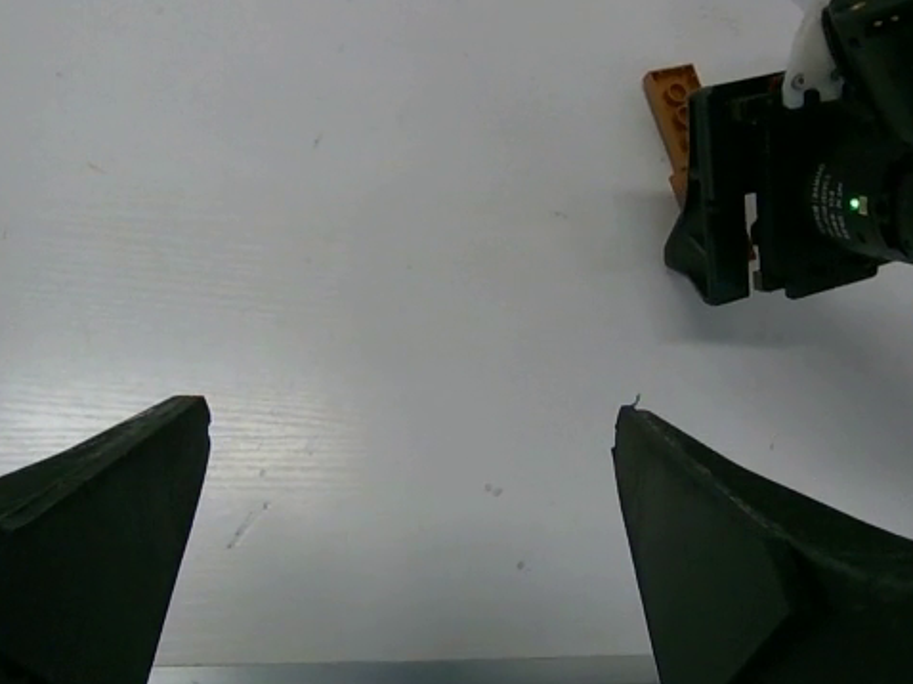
Is the brown lego @ (671, 100) inside 7 inches of the manipulator's finger tips?
Answer:
No.
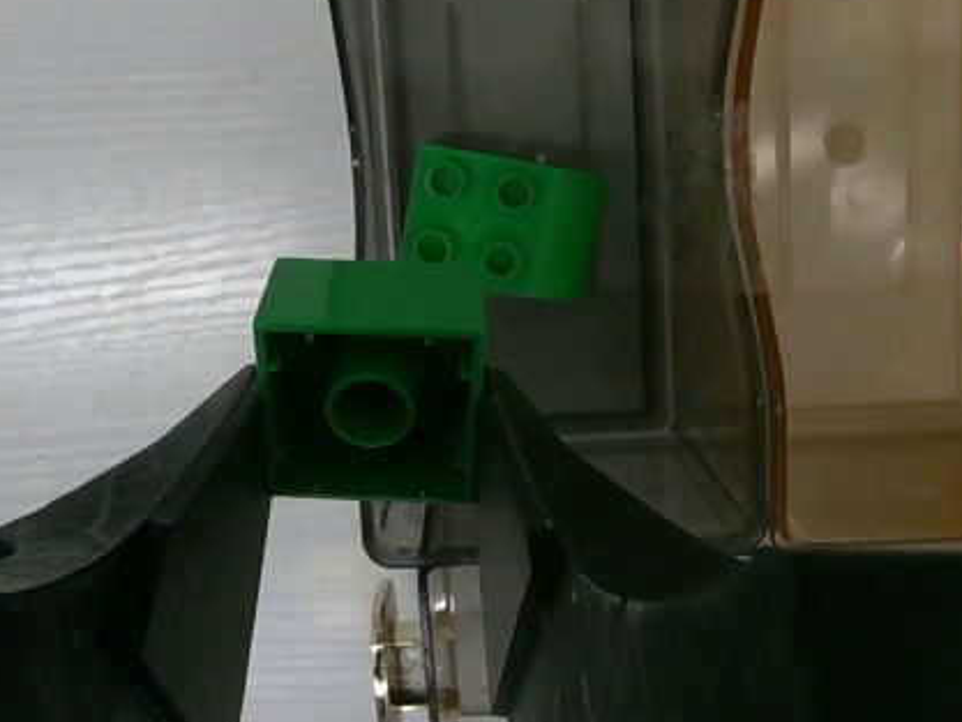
Is the green lego @ (370, 379) inside 0.5 inches of the manipulator's finger tips?
Answer:
No.
